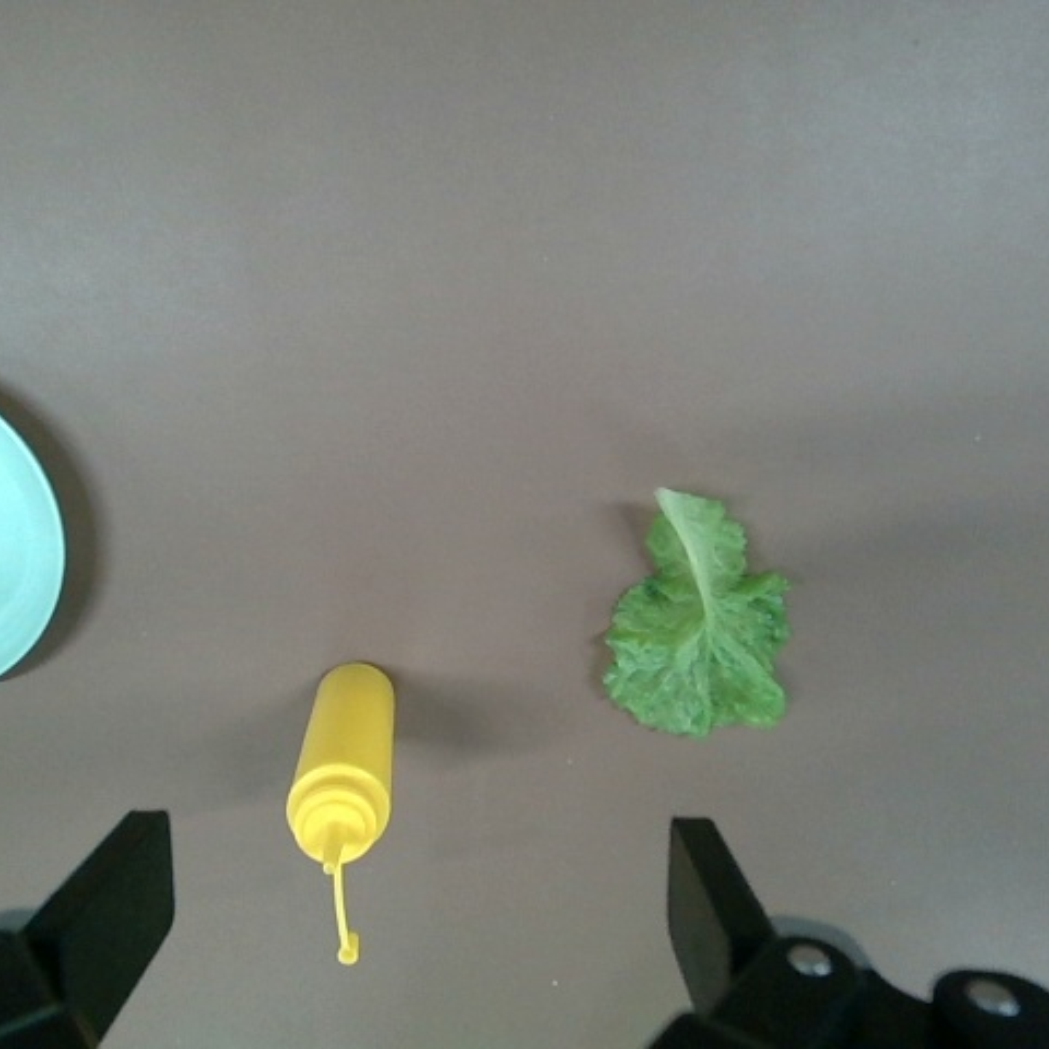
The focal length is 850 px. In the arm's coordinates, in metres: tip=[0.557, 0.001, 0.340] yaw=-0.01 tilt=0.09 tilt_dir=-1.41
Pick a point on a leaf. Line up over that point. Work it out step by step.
Leaf: pixel (693, 639)
Going straight down, the gripper lands at: (450, 509)
Error right in the picture ≈ 0.142 m
Error up in the picture ≈ -0.076 m
Picture right, in the arm's axes = (cos(yaw), sin(yaw)) = (cos(-0.01), sin(-0.01)) = (1.000, -0.010)
Picture up, in the arm's axes = (-sin(yaw), cos(yaw)) = (0.010, 1.000)
Move = error right * picture right + error up * picture up = 0.142 * (1.000, -0.010) + (-0.076) * (0.010, 1.000) = (0.141, -0.077) m
Goal = tip + move = (0.557, 0.001) + (0.141, -0.077) = (0.698, -0.076) m
Distance to move = sqrt(0.141^2 + (-0.077)^2) = 0.161 m
Lined up before moving (within 0.02 m)? 0.161 >= 0.02, so no
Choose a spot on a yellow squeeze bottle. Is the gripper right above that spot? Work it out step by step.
Yellow squeeze bottle: pixel (339, 796)
Going straight down, the gripper lands at: (450, 509)
Error right in the picture ≈ -0.050 m
Error up in the picture ≈ -0.104 m
Picture right, in the arm's axes = (cos(yaw), sin(yaw)) = (cos(-0.01), sin(-0.01)) = (1.000, -0.010)
Picture up, in the arm's axes = (-sin(yaw), cos(yaw)) = (0.010, 1.000)
Move = error right * picture right + error up * picture up = -0.050 * (1.000, -0.010) + (-0.104) * (0.010, 1.000) = (-0.051, -0.103) m
Goal = tip + move = (0.557, 0.001) + (-0.051, -0.103) = (0.506, -0.102) m
Distance to move = sqrt((-0.051)^2 + (-0.103)^2) = 0.115 m
Lined up (within 0.02 m)? 0.115 >= 0.02, so no
